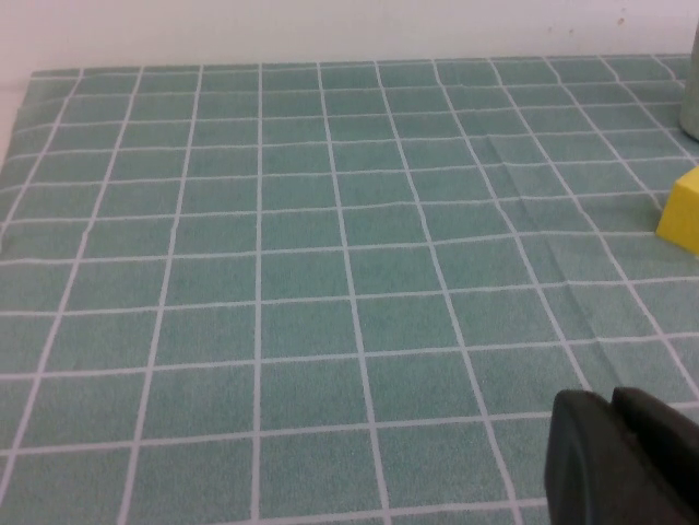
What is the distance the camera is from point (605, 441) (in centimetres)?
9.3

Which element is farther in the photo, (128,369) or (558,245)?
(558,245)

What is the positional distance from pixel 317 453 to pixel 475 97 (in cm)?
35.7

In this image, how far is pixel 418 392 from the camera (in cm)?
29.6

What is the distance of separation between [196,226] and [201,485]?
0.17 meters

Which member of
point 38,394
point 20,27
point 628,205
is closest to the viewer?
point 38,394

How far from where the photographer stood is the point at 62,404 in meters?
0.29

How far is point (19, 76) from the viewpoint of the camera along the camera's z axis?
1.865ft

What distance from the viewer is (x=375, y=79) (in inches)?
22.01

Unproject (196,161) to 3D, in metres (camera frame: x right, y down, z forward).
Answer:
(-0.106, -0.074, 0.451)

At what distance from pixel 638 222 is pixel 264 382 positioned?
24.7 cm

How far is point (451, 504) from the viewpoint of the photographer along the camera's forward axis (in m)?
0.25

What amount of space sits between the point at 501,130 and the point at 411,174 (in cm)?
9.5

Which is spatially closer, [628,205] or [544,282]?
[544,282]

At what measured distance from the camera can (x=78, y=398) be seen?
0.29 meters

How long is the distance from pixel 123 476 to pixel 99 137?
290 mm

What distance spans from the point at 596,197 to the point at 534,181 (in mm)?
40

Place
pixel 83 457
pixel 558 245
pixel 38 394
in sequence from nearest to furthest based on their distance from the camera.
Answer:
pixel 83 457
pixel 38 394
pixel 558 245

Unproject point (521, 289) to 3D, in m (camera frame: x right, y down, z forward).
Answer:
(0.089, 0.010, 0.351)

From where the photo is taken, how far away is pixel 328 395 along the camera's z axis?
29.4 cm

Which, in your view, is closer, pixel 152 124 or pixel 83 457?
pixel 83 457

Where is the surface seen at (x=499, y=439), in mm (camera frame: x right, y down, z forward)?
(61, 70, 277)

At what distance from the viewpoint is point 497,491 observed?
0.847 feet
